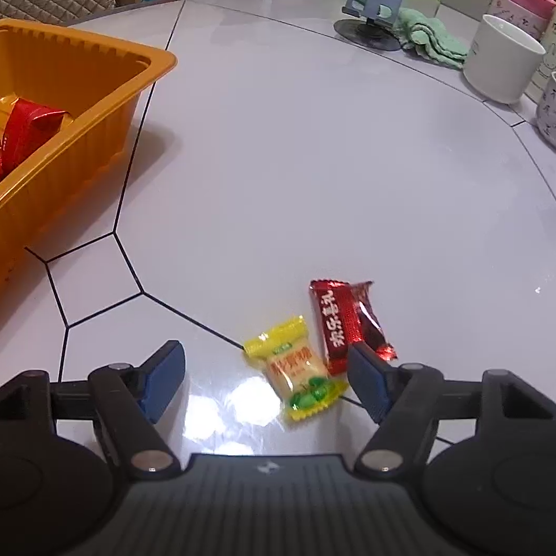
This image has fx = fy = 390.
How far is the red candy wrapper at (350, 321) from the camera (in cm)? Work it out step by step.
True size ≈ 2.8 cm
Endpoints: (321, 328), (375, 316)
Apparent size = √((375 - 321)² + (328 - 316)²) = 55 px
Distance from the camera = focal length · true size / apparent size = 390 · 2.8 / 55 = 19.9 cm
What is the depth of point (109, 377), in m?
0.093
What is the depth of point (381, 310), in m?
0.210
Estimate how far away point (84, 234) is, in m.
0.215
